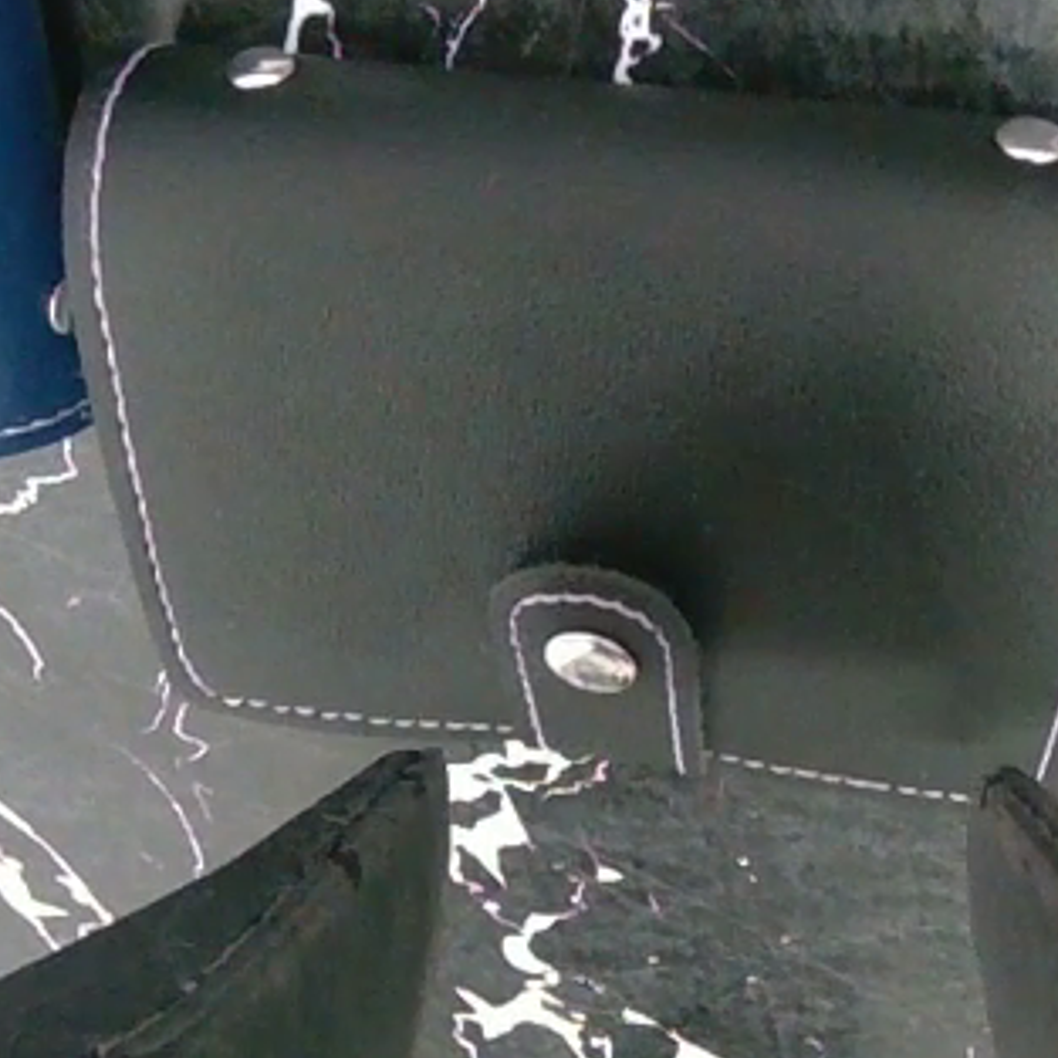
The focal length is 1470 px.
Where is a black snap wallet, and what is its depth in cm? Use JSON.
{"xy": [637, 397], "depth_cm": 13.6}
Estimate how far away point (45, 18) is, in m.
0.15
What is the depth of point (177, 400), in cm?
14.3
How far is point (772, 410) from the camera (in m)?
0.14
